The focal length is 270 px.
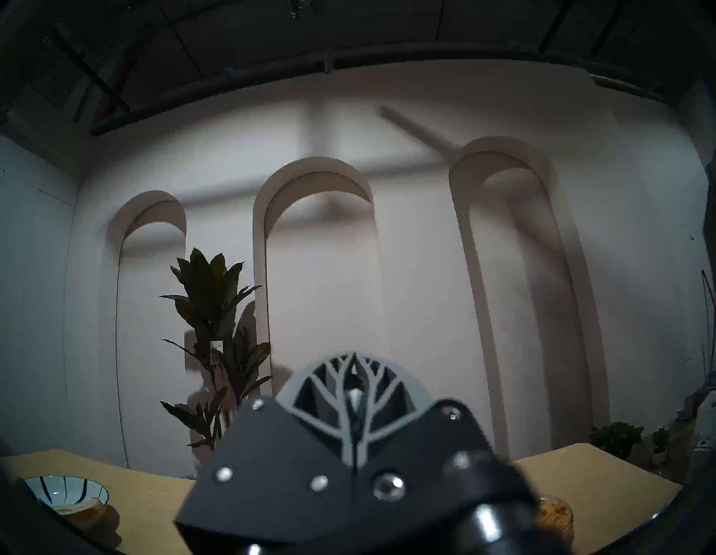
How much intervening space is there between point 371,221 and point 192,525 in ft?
6.207

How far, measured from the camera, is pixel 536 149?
5.596ft

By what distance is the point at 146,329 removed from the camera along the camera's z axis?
1.829 metres

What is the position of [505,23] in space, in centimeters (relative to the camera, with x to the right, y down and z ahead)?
(171.9, -288.5, 242.6)

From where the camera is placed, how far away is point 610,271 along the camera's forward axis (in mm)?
1485

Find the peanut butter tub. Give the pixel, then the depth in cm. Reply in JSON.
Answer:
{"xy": [553, 512], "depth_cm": 17.5}

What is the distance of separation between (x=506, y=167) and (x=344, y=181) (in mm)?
1206

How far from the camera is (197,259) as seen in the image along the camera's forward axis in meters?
1.338

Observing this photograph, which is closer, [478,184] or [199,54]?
[478,184]

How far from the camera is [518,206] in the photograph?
1829 millimetres

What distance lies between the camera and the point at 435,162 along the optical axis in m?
1.730

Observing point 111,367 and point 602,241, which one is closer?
point 602,241

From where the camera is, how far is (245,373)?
146.4cm

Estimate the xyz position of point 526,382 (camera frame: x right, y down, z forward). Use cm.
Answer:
(108.0, 66.3, 158.9)

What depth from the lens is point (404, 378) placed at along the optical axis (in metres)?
0.089

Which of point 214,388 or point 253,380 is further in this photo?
point 253,380

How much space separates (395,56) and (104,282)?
2.858 metres

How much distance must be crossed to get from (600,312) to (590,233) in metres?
0.505
